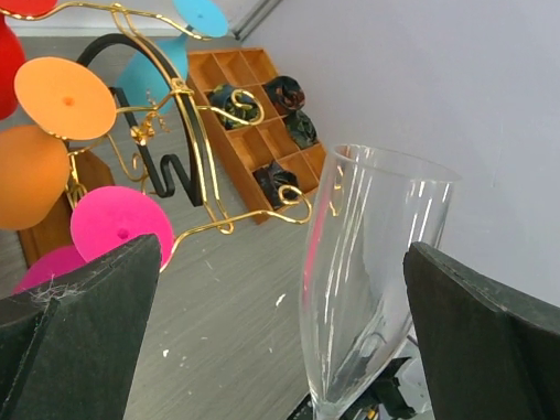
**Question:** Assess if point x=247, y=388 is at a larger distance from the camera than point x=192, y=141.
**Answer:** Yes.

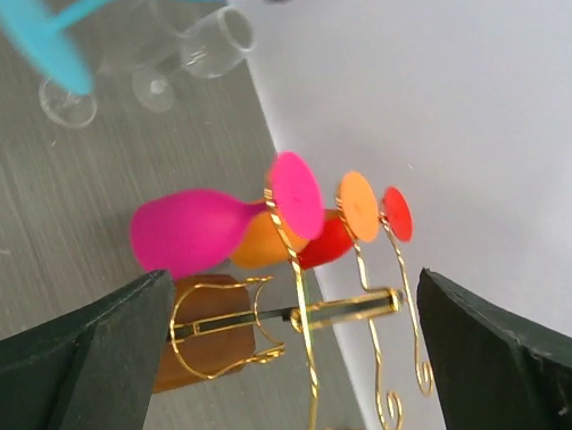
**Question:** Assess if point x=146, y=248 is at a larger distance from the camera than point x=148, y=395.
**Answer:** Yes.

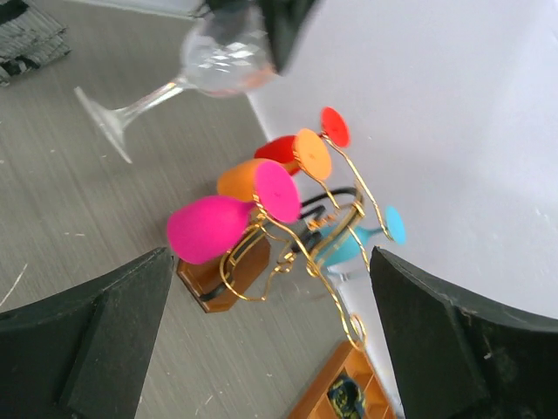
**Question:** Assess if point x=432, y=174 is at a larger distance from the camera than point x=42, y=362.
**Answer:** Yes.

